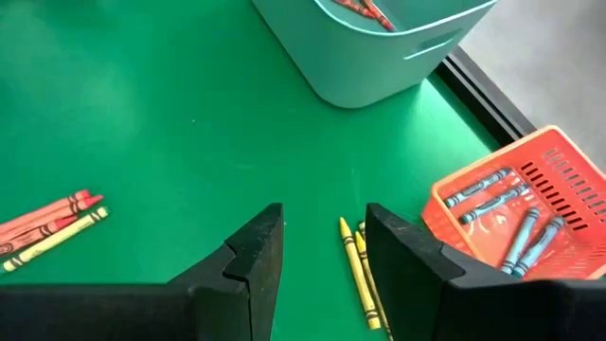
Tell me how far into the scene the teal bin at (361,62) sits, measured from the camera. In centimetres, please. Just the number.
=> 25
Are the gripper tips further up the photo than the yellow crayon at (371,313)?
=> yes
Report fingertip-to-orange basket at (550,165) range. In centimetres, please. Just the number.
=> 29
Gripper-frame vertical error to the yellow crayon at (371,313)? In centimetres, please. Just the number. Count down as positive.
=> 14
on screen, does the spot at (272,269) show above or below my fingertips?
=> below
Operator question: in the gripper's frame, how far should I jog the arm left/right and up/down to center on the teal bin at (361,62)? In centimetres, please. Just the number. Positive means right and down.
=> (4, -5)
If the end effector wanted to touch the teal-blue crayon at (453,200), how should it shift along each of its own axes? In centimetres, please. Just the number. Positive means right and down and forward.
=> (13, 8, 17)
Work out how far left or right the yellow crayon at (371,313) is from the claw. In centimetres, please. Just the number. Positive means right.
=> 5
